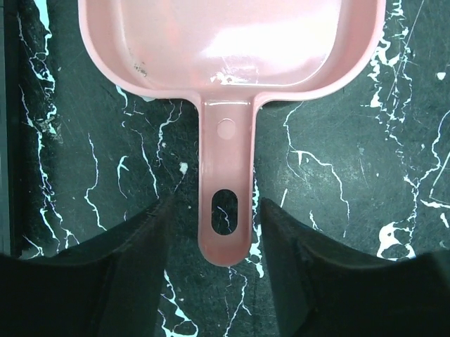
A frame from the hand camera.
What is the length of the handle at [227, 122] at its widest or tallest, whichever is longer? Reply in plain English.
8.0 centimetres or so.
To pick up the handle at [227, 122], how wide is it across? Reply in plain English.
Looks like 2.6 centimetres.
Which of the pink dustpan at [230, 56] or the handle at [227, 122] is the shorter distance from the camera? Reply in plain English.
I'd say the handle.
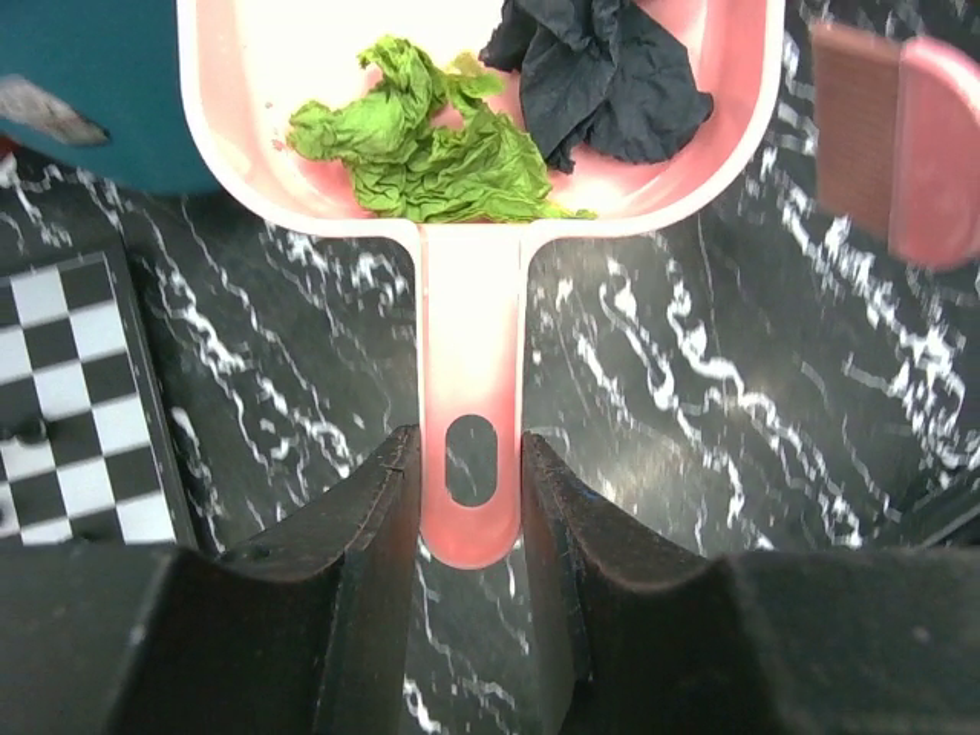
Which of the handle at [470, 276] or the pink dustpan at [256, 60] is the shorter distance from the camera? Reply in plain English.
I'd say the handle.
